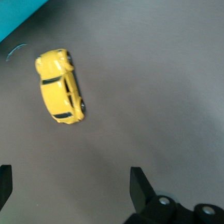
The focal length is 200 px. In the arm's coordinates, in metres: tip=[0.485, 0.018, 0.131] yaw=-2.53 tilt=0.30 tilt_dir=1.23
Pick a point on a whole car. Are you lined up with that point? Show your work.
Whole car: at (60, 87)
Going straight down, the gripper lands at: (100, 119)
Gap right in the picture ≈ -0.045 m
Gap up in the picture ≈ 0.054 m
Picture right, in the arm's axes = (cos(yaw), sin(yaw)) = (cos(-2.53), sin(-2.53)) = (-0.819, -0.574)
Picture up, in the arm's axes = (-sin(yaw), cos(yaw)) = (0.574, -0.819)
Move = gap right · picture right + gap up · picture up = -0.045 · (-0.819, -0.574) + 0.054 · (0.574, -0.819) = (0.068, -0.018) m
New position = tip + move = (0.485, 0.018) + (0.068, -0.018) = (0.553, 0.000) m
Distance to move = √(0.068² + (-0.018)²) = 0.070 m
Lined up (within 0.02 m)? 0.070 ≥ 0.02, so no
